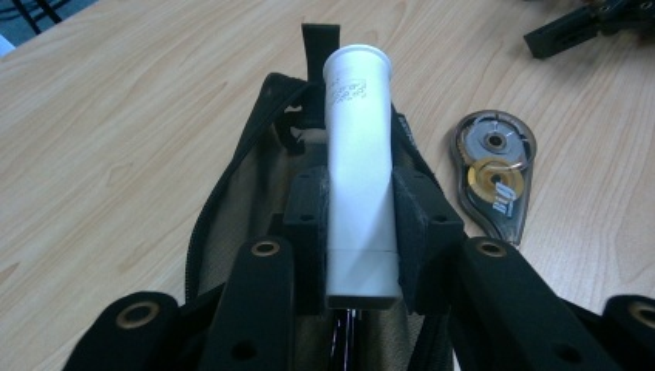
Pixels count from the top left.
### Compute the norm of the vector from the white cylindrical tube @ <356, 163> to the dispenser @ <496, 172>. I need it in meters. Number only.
0.125

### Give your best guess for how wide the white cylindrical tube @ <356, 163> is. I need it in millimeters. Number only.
20

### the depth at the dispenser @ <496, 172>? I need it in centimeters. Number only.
19.5

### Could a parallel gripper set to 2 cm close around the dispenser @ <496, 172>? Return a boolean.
false

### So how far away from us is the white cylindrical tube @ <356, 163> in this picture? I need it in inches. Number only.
4.3

